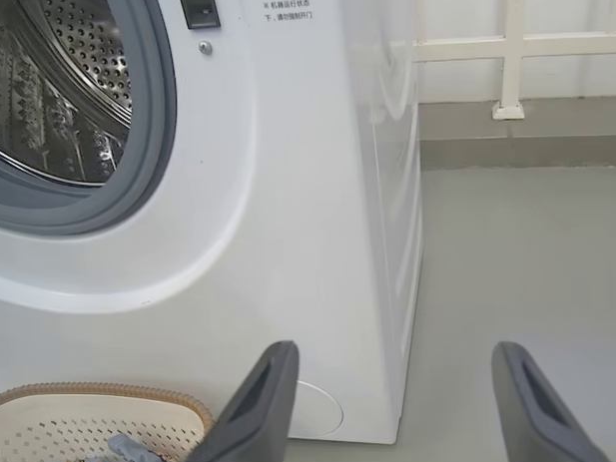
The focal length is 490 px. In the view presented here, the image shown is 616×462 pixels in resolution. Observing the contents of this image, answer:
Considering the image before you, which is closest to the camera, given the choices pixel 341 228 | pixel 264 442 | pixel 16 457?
pixel 264 442

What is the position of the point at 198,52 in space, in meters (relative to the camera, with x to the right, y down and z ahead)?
(-0.068, -0.112, 0.335)

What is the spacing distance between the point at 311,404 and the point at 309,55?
338 millimetres

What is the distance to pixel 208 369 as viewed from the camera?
49.6 cm

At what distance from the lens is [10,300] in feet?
1.639

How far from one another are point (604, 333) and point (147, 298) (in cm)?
55.2

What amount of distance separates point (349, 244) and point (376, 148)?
72 mm

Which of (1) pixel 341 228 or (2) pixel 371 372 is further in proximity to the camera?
(2) pixel 371 372

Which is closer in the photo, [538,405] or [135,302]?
[538,405]

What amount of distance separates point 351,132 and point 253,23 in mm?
83

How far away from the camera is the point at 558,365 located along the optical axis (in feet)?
1.872

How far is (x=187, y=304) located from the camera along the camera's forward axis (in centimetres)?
44.6

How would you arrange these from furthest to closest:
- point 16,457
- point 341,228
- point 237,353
1. point 16,457
2. point 237,353
3. point 341,228

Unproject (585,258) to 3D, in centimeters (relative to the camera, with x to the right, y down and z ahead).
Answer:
(43.4, 4.2, 73.0)

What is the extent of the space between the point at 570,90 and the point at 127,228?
3.498ft

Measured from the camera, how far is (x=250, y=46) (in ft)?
1.037

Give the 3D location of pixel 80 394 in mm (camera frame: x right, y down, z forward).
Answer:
(-228, 166, 518)

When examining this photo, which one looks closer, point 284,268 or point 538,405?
point 538,405

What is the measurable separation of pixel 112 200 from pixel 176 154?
7.6 centimetres

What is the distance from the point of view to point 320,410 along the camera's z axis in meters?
0.494

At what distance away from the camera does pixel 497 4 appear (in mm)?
985

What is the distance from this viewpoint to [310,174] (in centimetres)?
34.2

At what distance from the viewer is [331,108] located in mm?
312
